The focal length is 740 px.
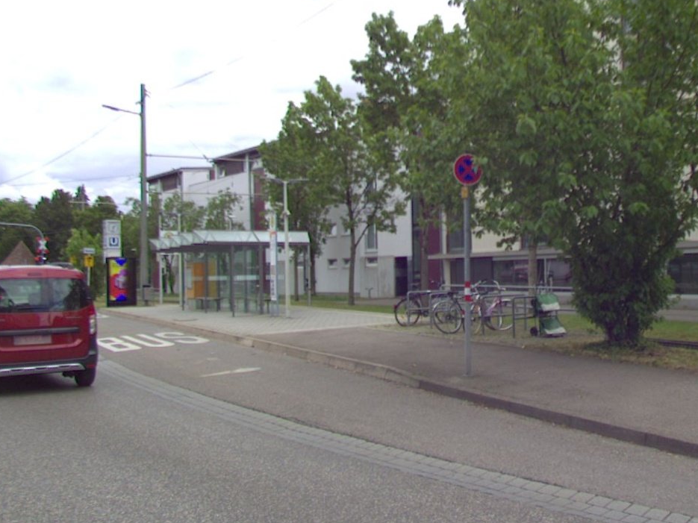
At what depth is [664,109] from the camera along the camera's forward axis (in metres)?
9.62

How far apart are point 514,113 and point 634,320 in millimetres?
4152

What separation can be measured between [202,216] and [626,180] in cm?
4857

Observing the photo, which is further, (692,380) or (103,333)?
(103,333)

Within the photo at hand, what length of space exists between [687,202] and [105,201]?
7755 centimetres

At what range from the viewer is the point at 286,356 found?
13978 millimetres

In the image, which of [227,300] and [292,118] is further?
[292,118]

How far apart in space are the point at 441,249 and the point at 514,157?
29672mm

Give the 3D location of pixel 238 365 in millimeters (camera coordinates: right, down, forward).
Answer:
(-1882, 1771, 13245)

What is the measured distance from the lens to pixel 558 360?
10.9 metres

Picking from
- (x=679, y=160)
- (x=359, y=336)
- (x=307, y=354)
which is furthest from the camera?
(x=359, y=336)

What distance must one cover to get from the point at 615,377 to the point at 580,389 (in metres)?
1.01

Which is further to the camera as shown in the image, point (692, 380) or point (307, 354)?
point (307, 354)

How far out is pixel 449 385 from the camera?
9.43 meters

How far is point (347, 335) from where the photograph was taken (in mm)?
16106

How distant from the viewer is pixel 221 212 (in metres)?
57.6

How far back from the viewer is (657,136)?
36.1ft

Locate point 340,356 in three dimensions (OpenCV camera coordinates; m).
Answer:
(-0.11, 1.53, 12.42)

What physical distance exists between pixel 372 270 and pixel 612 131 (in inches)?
1455

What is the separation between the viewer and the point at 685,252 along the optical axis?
11.2 meters

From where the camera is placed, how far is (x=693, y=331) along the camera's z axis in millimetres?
16536

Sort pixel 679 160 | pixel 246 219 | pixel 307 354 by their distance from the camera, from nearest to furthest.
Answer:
pixel 679 160 → pixel 307 354 → pixel 246 219

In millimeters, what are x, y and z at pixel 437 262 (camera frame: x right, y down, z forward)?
(4947, 97, 40850)
